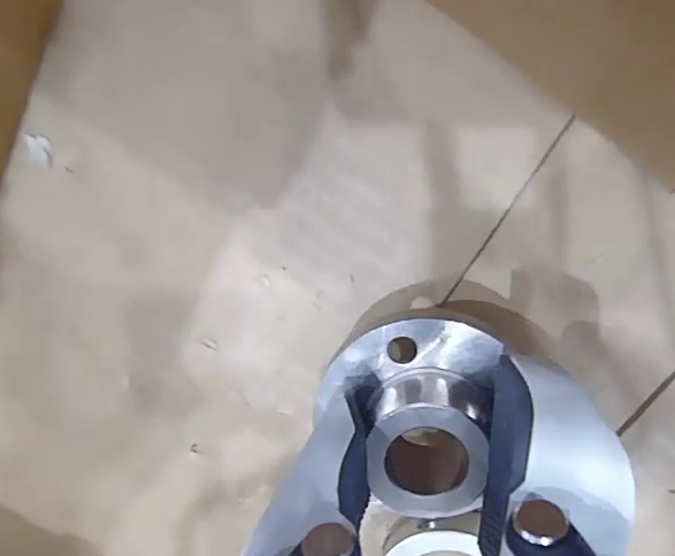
Of pixel [271, 370] and pixel [652, 372], the camera is closer to pixel [652, 372].
The camera's distance to pixel [515, 433] comes out to 10 centimeters.
Going straight from pixel [652, 372] to pixel [515, 433] covers 7 centimeters.
Of the two, pixel [156, 457] and pixel [470, 348], the farther is pixel [156, 457].
Pixel [518, 240] and pixel [271, 370] are 8 centimeters apart.
The scene depth at pixel [144, 131] is 16 centimeters.
Pixel [518, 240] appears at a camera distance of 15 centimeters.
A string stretched from pixel [144, 131] to pixel [156, 457] would measure 10 centimeters.
